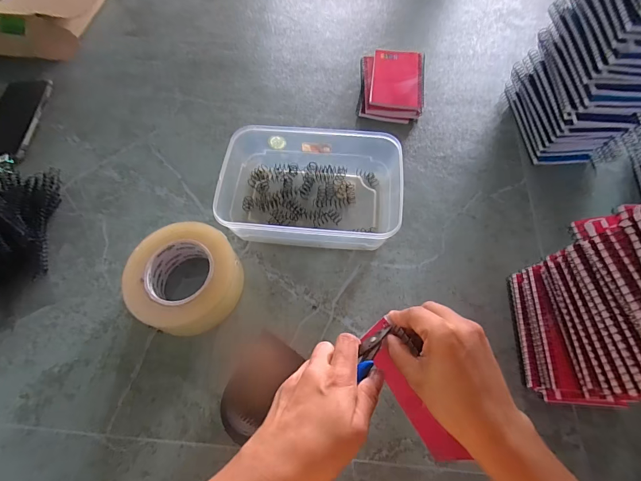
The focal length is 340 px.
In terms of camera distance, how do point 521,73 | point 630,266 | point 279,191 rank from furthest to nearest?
point 521,73 → point 279,191 → point 630,266

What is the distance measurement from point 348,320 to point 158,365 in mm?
235

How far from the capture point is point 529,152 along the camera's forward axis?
53.3 cm

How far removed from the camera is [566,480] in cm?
22.5

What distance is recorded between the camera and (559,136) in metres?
0.484

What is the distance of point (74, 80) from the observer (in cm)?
65.7

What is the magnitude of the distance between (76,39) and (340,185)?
2.066 ft

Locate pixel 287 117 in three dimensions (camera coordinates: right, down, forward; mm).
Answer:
(-57, -211, 591)

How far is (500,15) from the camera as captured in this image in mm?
700

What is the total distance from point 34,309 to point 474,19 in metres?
0.913

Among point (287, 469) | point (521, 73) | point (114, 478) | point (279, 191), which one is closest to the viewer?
point (287, 469)

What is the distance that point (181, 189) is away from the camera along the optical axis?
1.745ft

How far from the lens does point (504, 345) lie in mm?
412

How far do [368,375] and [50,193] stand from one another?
1.792 ft

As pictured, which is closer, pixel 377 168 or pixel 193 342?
pixel 193 342

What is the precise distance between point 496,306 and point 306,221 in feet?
0.885

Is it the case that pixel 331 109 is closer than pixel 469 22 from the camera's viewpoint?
Yes

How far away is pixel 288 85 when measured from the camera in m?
0.633

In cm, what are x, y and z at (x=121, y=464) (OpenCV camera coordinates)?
(-21.2, 24.0, 36.7)

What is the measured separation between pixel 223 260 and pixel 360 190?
0.719ft

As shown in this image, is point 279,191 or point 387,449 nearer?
point 387,449

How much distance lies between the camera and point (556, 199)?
0.494 m

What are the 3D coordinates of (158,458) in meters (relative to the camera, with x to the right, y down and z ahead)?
(-0.175, 0.235, 0.371)
